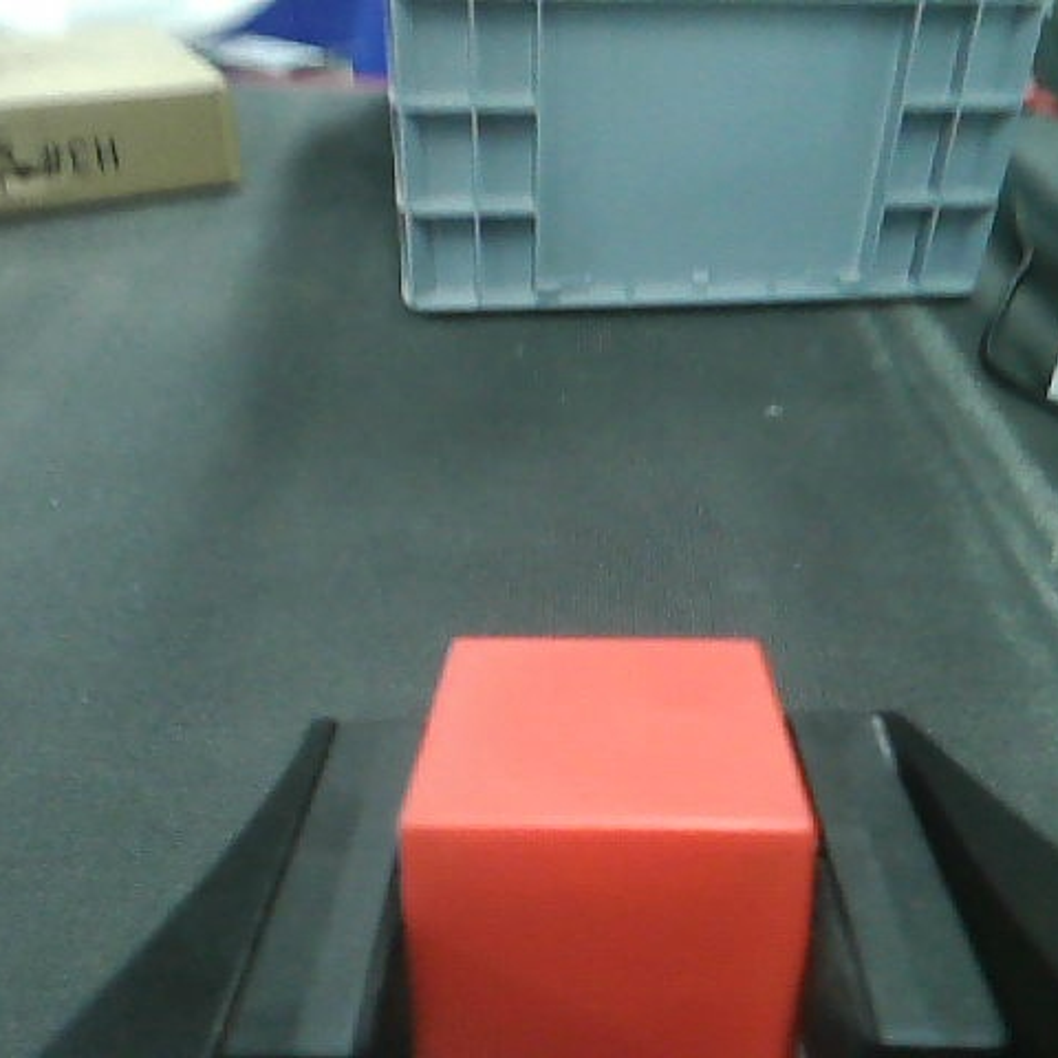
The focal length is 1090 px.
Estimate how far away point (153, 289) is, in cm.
73.2
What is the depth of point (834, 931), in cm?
9.5
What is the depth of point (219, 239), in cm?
80.5
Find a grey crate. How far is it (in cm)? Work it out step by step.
Location: (605, 153)
Endpoints: (397, 155), (1006, 155)
Span in the image = 1006 - 397 = 609 px
True span ~ 38.0 cm
Distance from the camera = focal length * true span / span in the image = 1090 * 38.0 / 609 = 68.0 cm
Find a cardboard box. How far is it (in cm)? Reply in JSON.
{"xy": [3, 122], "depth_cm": 79.4}
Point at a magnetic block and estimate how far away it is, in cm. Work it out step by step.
Location: (609, 832)
Endpoints: (402, 848), (814, 848)
Span in the image = 814 - 402 = 412 px
True span ~ 3.5 cm
Distance from the camera = focal length * true span / span in the image = 1090 * 3.5 / 412 = 9.3 cm
